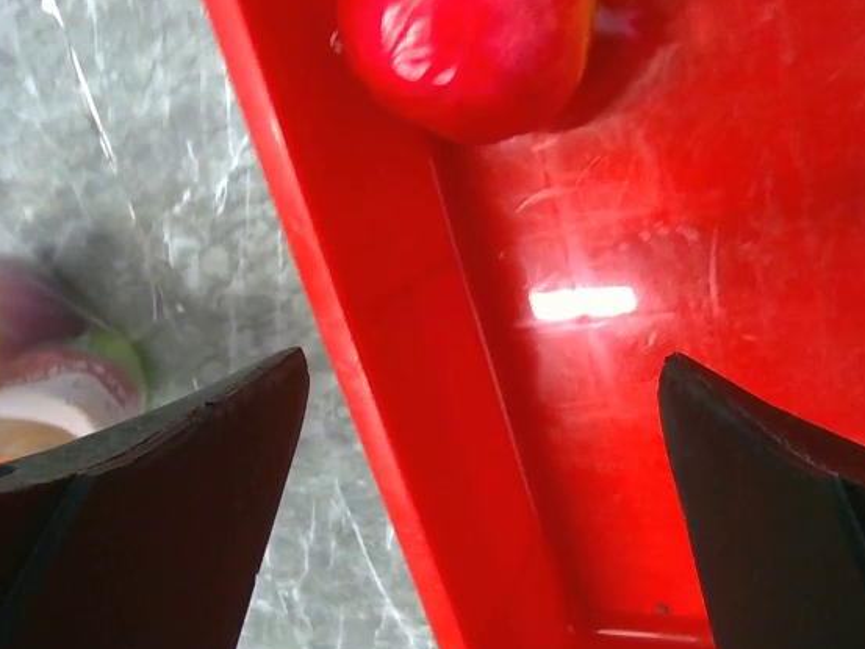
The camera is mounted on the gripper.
What's the horizontal offset of the red tray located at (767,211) from the tool tip in this view?
Answer: For the red tray: 97 millimetres to the right.
How far should I advance the hand so its fingertips are level with the red tray?
Answer: Roughly 76 millimetres.
Determine how far the end effector tips are from the dark red wrinkled fruit located at (465,13).
Answer: Around 88 millimetres, I'd say.
